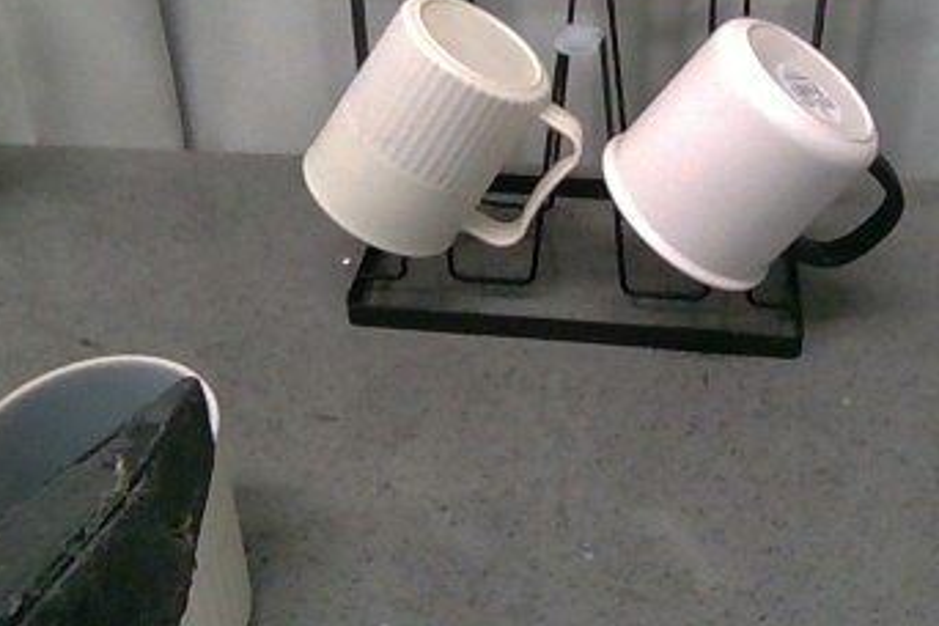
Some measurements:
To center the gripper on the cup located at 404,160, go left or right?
left
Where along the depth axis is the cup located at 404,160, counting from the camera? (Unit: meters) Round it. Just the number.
0.47
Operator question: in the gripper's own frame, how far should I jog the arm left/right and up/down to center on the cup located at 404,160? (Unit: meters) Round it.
0.07 to the left and 0.17 down
